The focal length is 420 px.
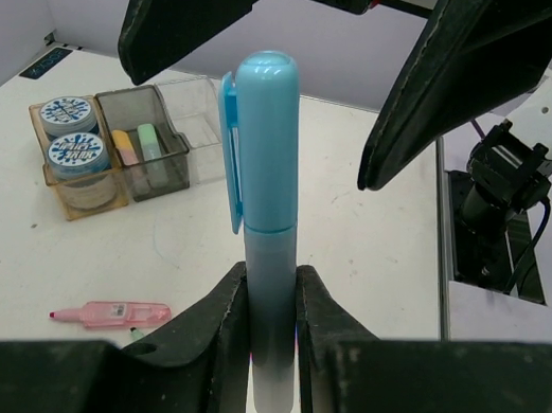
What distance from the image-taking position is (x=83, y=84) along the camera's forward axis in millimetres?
706

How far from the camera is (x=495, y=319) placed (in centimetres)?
45.7

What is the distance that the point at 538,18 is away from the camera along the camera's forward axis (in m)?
0.107

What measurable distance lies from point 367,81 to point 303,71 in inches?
4.54

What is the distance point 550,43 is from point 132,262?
0.441 meters

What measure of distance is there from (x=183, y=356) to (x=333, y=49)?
72.7 cm

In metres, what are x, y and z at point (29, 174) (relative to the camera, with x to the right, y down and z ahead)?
(-0.322, -0.042, 0.552)

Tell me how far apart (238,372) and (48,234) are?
47.2cm

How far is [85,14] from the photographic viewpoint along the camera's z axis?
79.3cm

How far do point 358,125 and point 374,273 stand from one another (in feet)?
0.982

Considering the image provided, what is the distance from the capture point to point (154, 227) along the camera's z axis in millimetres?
510

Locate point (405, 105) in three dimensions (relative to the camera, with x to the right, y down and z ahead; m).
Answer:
(0.026, -0.021, 0.085)

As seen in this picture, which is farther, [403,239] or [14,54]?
[14,54]

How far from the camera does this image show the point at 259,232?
0.352 feet

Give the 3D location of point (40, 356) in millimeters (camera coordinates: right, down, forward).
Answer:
(-19, 12, 34)

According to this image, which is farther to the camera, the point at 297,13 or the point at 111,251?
the point at 297,13

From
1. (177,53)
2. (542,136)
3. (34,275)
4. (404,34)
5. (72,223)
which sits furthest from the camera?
(404,34)

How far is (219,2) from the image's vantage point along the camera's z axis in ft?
0.462

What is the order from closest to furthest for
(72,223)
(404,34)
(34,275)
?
(34,275), (72,223), (404,34)

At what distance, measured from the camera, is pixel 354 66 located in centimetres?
73.4

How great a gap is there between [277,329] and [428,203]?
1.659 feet

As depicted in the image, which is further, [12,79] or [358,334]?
[12,79]

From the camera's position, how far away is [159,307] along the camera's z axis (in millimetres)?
425
